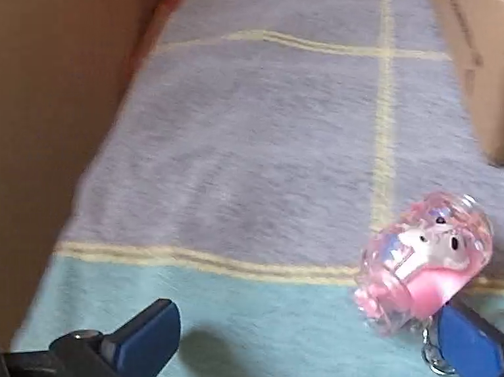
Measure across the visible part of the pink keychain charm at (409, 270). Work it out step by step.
Actual size ≈ 4.7 cm
Endpoints: (360, 309), (483, 213)
Apparent size = √((483 - 360)² + (309 - 213)²) = 156 px
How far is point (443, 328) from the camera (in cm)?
13.0
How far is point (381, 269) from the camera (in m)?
0.135
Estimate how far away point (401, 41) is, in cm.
27.5
